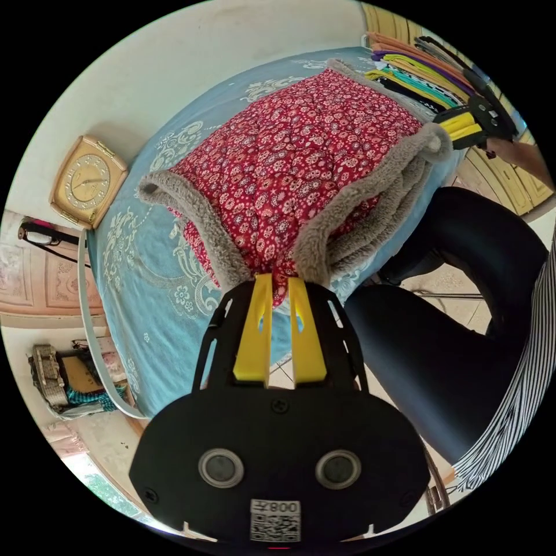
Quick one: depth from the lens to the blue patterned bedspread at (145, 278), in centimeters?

It's about 30 cm away.

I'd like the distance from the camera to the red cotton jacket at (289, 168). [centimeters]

About 18 cm from the camera.

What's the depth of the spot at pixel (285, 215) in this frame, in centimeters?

I'd say 18 cm.

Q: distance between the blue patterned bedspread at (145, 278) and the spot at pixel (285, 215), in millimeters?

Best guess: 349 mm.

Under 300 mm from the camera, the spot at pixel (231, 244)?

Yes.

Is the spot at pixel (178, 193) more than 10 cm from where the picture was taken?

Yes.

